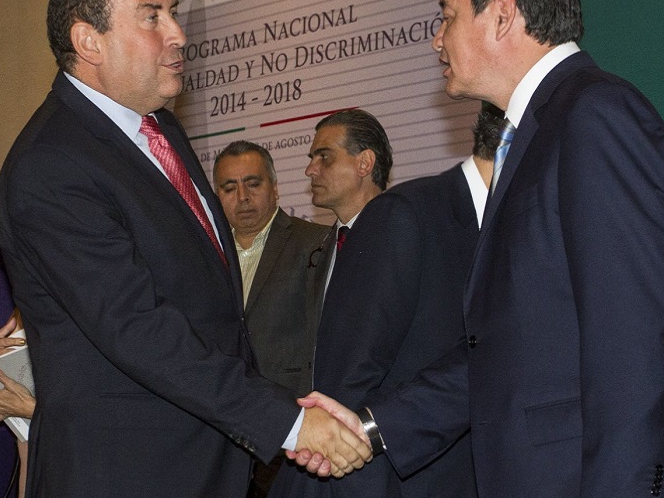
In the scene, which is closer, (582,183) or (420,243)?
(582,183)

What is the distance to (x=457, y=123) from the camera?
5114mm

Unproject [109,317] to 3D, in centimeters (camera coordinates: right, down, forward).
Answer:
(-45, 14, 221)

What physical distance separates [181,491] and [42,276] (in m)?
0.54

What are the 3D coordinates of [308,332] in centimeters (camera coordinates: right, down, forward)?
(-10, 36, 474)

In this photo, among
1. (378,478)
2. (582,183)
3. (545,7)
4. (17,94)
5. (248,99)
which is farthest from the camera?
(17,94)

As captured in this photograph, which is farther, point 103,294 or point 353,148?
point 353,148

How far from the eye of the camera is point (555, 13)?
2.11m

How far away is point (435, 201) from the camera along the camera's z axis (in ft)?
8.72

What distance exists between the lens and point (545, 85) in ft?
6.66

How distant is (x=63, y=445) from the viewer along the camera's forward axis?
219 centimetres

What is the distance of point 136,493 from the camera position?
7.17 ft

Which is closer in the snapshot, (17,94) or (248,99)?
(248,99)

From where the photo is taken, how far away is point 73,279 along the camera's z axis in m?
2.23

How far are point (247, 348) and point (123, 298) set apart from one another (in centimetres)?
38

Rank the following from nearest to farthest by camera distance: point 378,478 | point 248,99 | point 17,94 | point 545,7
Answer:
point 545,7, point 378,478, point 248,99, point 17,94

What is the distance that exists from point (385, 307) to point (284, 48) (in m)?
3.66

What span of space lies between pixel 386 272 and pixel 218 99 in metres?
3.93

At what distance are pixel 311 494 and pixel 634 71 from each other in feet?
9.38

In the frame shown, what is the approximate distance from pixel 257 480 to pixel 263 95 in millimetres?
2181

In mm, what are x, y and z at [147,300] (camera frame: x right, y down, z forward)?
(-379, 106, 2251)

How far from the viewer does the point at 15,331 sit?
319cm

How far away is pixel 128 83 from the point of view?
250 cm
